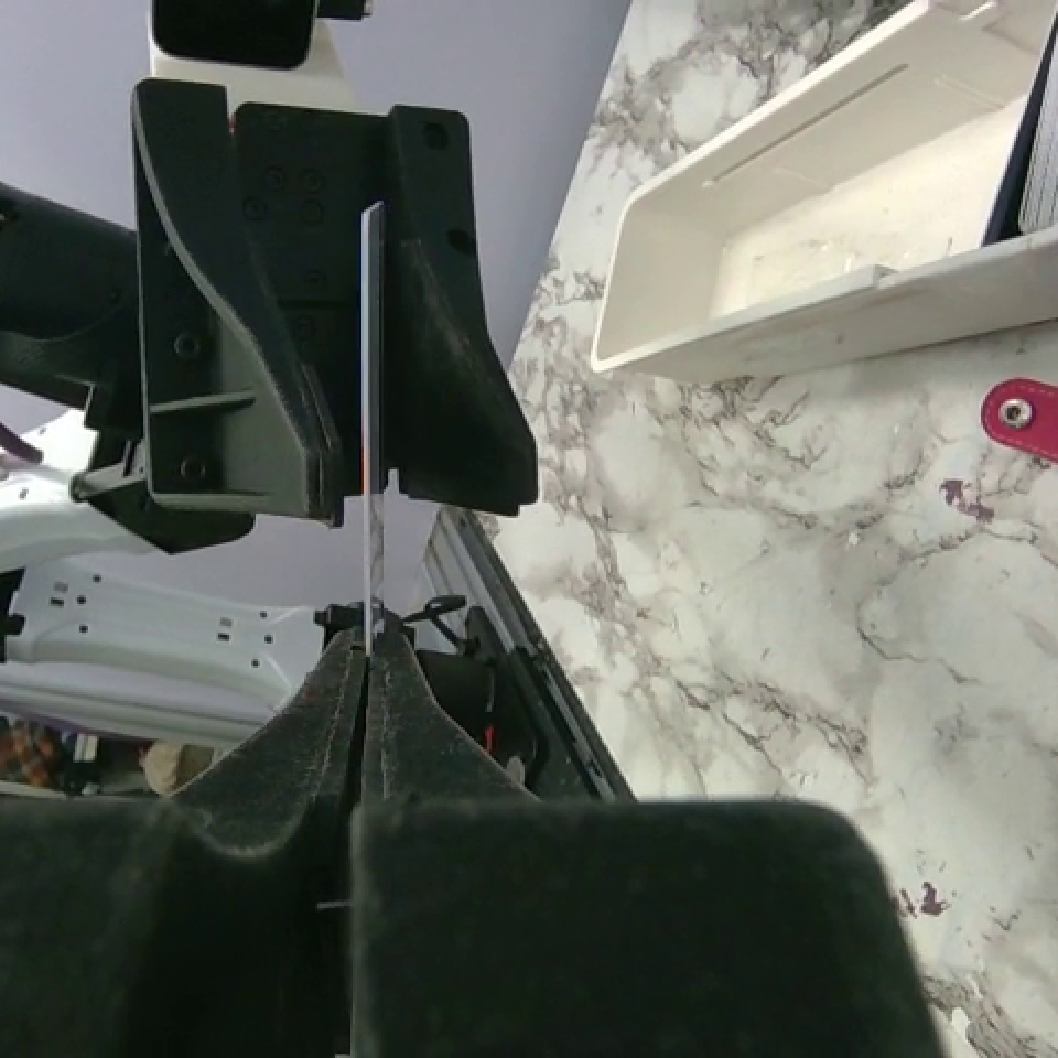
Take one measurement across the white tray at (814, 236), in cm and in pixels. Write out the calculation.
Actual size ≈ 10.7 cm
Opposite edges: (808, 75), (867, 356)
Size in the image = √((867 - 808)² + (356 - 75)²) = 287 px
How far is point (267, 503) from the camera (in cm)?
17.1
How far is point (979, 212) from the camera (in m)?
0.30
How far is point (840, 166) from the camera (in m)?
0.36
